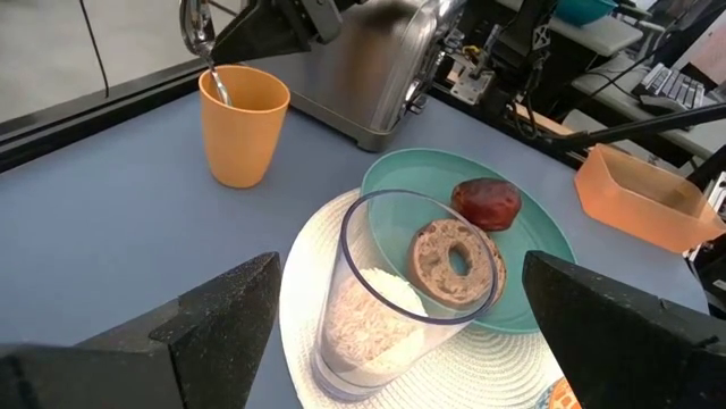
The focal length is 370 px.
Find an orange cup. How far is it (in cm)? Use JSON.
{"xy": [241, 126], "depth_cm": 32.5}
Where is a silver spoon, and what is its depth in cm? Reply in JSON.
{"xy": [197, 16], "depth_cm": 28.9}
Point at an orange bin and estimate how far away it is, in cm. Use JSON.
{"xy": [639, 198], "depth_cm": 52.1}
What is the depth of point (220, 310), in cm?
7.3
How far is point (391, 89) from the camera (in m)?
0.447
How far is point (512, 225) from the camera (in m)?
0.459
